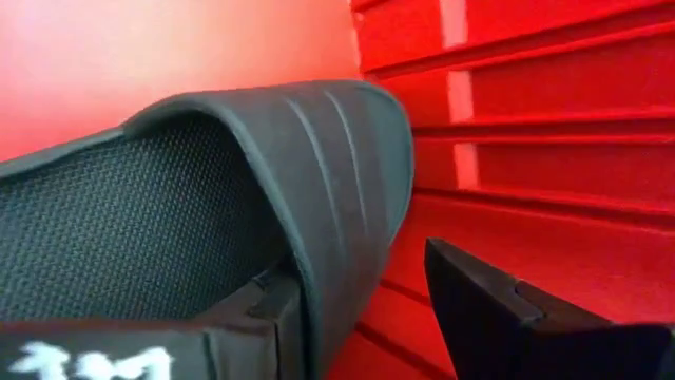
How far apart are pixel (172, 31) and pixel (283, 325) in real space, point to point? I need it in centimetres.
11.6 centimetres.
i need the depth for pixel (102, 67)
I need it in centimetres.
11.3 centimetres.
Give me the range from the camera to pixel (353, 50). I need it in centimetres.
17.1 centimetres.
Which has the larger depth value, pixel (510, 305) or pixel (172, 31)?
Pixel (172, 31).
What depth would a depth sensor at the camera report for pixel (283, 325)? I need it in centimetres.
6.2 centimetres.
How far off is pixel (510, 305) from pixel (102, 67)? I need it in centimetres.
13.6 centimetres.
